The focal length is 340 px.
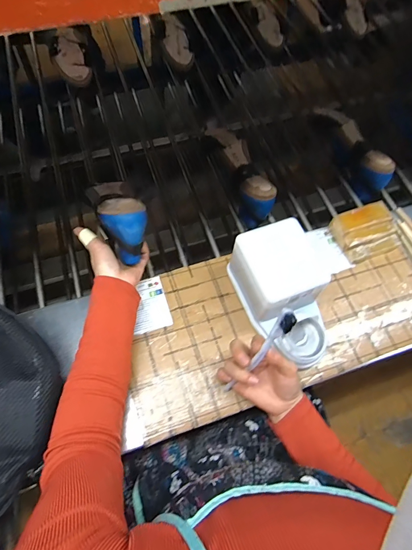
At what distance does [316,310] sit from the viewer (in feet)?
1.606

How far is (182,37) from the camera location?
33.68 inches

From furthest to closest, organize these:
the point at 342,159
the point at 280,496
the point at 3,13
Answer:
1. the point at 342,159
2. the point at 280,496
3. the point at 3,13

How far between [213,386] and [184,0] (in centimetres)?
42.7

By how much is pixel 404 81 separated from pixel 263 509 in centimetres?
109.7

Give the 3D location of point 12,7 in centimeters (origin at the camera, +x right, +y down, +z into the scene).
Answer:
(-12.4, -17.2, 21.6)

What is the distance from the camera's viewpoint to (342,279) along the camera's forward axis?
22.02 inches

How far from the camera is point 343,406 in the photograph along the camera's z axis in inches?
47.66

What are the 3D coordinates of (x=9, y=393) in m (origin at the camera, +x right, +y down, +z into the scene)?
(-0.227, 0.137, 0.387)

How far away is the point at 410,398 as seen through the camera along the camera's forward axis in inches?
49.47

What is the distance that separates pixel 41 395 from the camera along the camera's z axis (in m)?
0.393

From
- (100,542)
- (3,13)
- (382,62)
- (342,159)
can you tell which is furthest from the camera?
(382,62)

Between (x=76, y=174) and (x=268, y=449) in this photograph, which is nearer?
(x=268, y=449)

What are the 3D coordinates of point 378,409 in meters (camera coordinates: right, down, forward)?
(0.634, 0.494, 1.236)

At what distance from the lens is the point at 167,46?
0.838 meters

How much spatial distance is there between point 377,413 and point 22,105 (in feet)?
5.294

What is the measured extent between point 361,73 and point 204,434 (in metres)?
1.036

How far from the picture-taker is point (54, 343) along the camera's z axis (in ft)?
1.636

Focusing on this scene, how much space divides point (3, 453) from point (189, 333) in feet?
0.868

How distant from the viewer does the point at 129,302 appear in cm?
45.7

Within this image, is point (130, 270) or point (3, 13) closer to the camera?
point (3, 13)

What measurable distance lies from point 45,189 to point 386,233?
977 mm

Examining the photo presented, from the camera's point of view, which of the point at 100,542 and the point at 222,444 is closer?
the point at 100,542
